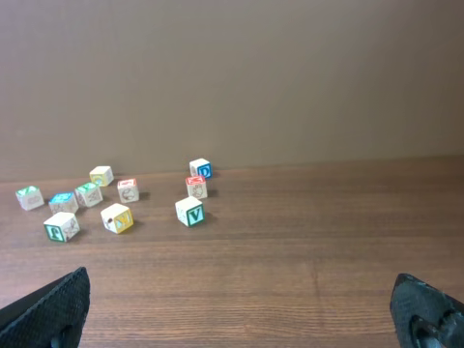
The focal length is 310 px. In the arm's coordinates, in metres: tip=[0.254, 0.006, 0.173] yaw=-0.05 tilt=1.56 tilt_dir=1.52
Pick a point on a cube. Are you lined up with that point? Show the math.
Cube: at (62, 226)
Spot straight below the gripper: below the picture
Error right in the picture ≈ -0.263 m
Error up in the picture ≈ 0.288 m
Picture right, in the arm's axes = (cos(yaw), sin(yaw)) = (cos(-0.05), sin(-0.05)) = (0.999, -0.050)
Picture up, in the arm's axes = (-sin(yaw), cos(yaw)) = (0.050, 0.999)
Move = error right × picture right + error up × picture up = -0.263 × (0.999, -0.050) + 0.288 × (0.050, 0.999) = (-0.248, 0.301) m
Target = tip + move = (0.254, 0.006) + (-0.248, 0.301) = (0.006, 0.307) m
Distance to move = √((-0.248)² + 0.301²) = 0.390 m
Lined up (within 0.02 m)? 0.390 ≥ 0.02, so no
